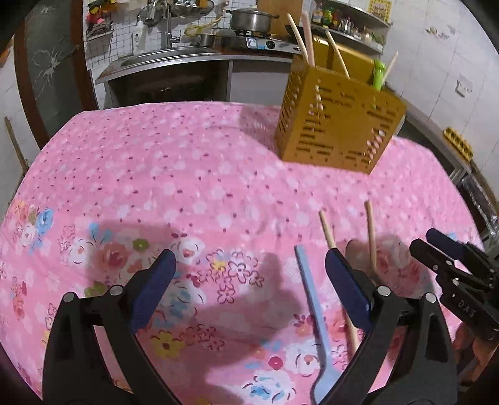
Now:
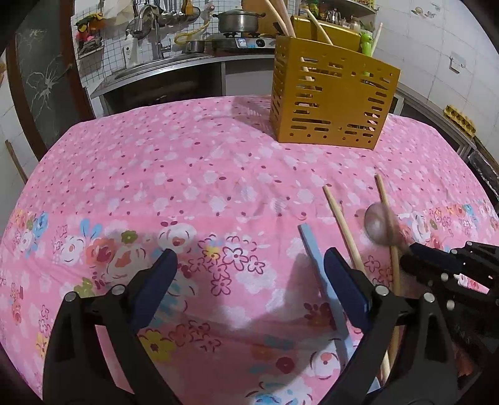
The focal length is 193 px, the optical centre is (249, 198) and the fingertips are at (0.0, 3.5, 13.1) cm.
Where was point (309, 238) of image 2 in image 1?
[302, 259]
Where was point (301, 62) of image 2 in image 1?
[315, 90]
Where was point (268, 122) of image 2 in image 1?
[274, 138]
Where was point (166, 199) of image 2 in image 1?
[176, 211]
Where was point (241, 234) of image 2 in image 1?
[245, 251]
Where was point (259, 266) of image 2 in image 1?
[259, 280]
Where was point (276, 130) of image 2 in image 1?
[281, 148]
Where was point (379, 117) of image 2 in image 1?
[379, 146]
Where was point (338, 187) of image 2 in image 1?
[332, 211]
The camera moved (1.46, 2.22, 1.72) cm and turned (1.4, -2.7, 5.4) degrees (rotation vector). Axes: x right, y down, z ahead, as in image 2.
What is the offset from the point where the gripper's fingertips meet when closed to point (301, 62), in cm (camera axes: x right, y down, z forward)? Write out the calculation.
In image 1: (315, 90)
Lens distortion: too large to triangulate
Depth: about 15.5 cm
Right of the camera: about 5.3 cm
Down from the camera: about -13.8 cm
Offset = (right, down, depth) - fingertips = (5.3, -13.8, 15.5) - (0.0, 3.5, 13.1) = (5.3, -17.3, 2.4) cm
Would closing now pinch that exact spot? no
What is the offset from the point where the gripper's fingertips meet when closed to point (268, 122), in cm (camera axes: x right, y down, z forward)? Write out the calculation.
In image 1: (274, 138)
Lens distortion: too large to triangulate
Depth: about 26.4 cm
Right of the camera: about 2.8 cm
Down from the camera: about -11.0 cm
Offset = (right, down, depth) - fingertips = (2.8, -11.0, 26.4) - (0.0, 3.5, 13.1) = (2.8, -14.5, 13.3) cm
Would closing now pinch that exact spot? no
